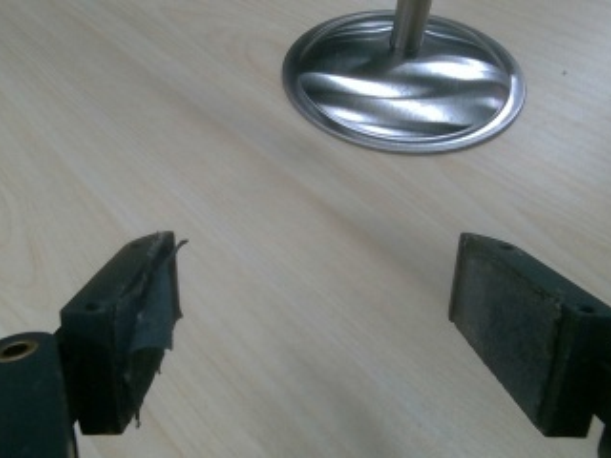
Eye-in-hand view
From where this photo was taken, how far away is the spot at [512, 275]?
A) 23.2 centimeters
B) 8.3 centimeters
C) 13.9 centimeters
B) 8.3 centimeters
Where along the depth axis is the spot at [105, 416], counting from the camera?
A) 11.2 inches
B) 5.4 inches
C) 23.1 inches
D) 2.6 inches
D) 2.6 inches
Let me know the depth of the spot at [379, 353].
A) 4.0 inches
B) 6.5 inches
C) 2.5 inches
B) 6.5 inches
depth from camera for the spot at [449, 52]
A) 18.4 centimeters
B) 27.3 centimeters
B) 27.3 centimeters
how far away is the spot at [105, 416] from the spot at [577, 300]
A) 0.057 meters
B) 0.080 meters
B) 0.080 meters
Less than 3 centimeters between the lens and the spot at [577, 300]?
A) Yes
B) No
B) No
